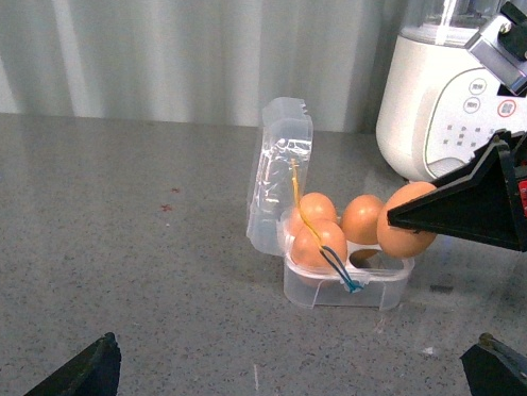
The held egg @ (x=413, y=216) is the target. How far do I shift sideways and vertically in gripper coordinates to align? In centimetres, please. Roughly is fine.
Right 10 centimetres, then down 5 centimetres.
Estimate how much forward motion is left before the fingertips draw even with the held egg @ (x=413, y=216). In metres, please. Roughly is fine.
0.18 metres.
